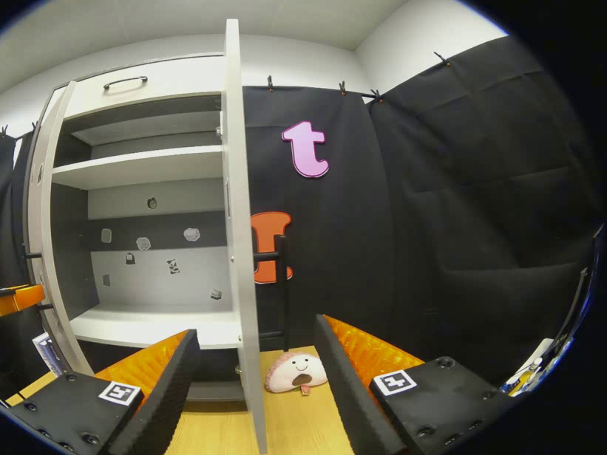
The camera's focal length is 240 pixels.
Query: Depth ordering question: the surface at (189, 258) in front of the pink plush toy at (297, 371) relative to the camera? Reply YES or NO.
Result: NO
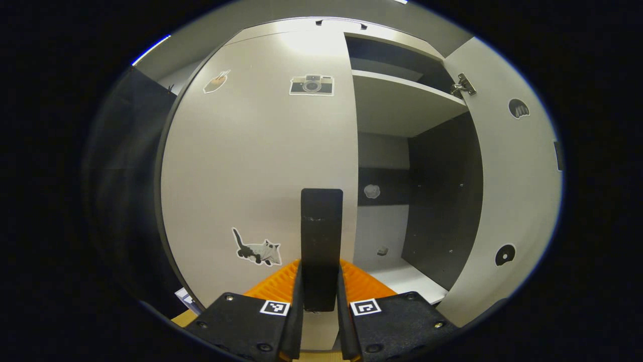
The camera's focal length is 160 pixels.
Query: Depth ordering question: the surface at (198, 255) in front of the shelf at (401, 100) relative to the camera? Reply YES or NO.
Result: YES
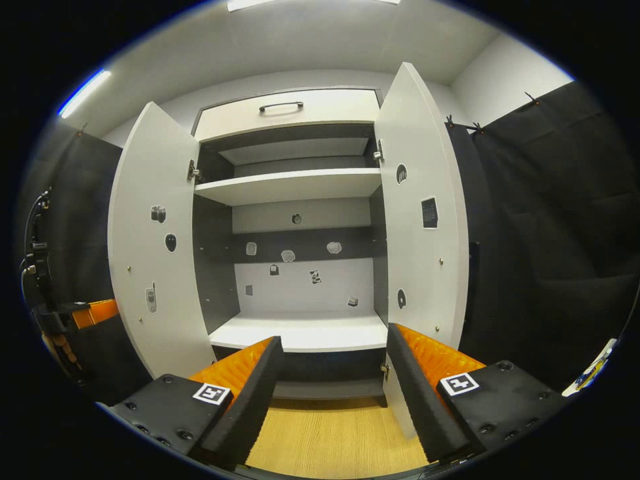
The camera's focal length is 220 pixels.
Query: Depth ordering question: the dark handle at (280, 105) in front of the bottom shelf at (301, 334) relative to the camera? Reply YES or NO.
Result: YES
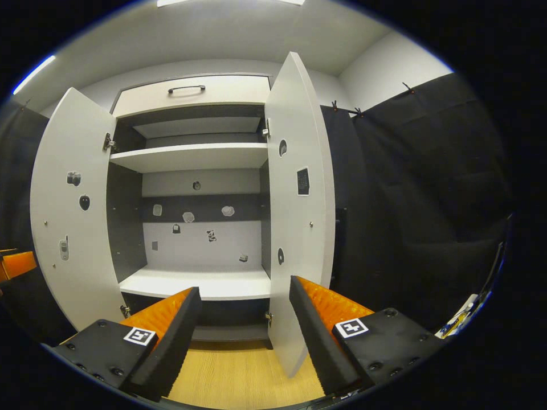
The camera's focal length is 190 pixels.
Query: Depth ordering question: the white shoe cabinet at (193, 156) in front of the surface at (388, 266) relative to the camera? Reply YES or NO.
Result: YES
